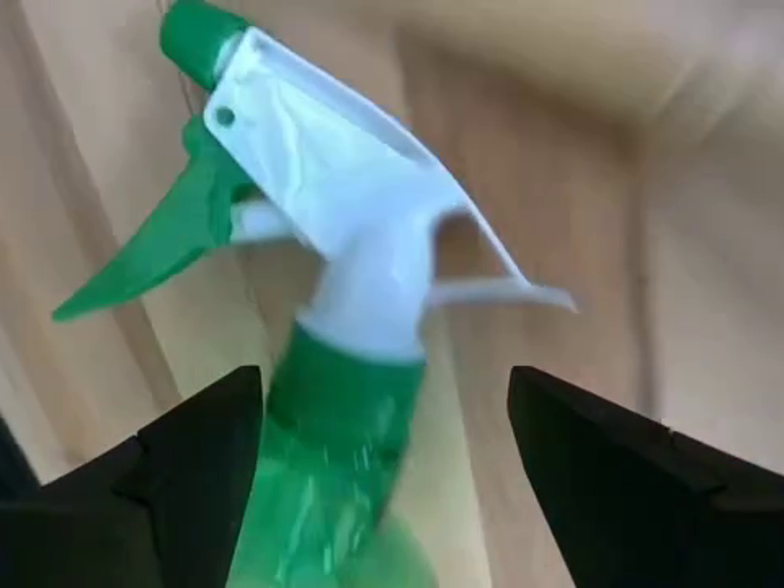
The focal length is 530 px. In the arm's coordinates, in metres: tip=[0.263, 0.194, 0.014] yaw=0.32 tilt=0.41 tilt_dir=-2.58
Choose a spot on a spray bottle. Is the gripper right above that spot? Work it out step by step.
Spray bottle: at (335, 392)
Spot straight below the gripper: (396, 384)
Gap right in the picture ≈ -0.010 m
Gap up in the picture ≈ 0.000 m
Picture right, in the arm's axes = (cos(yaw), sin(yaw)) = (cos(0.32), sin(0.32)) = (0.949, 0.315)
Picture up, in the arm's axes = (-sin(yaw), cos(yaw)) = (-0.315, 0.949)
Move = gap right * picture right + gap up * picture up = -0.010 * (0.949, 0.315) + 0.000 * (-0.315, 0.949) = (-0.009, -0.003) m
Target = tip + move = (0.263, 0.194) + (-0.009, -0.003) = (0.254, 0.191) m
Length of the move = sqrt((-0.009)^2 + (-0.003)^2) = 0.009 m
Lined up (within 0.02 m)? 0.009 < 0.02, so yes
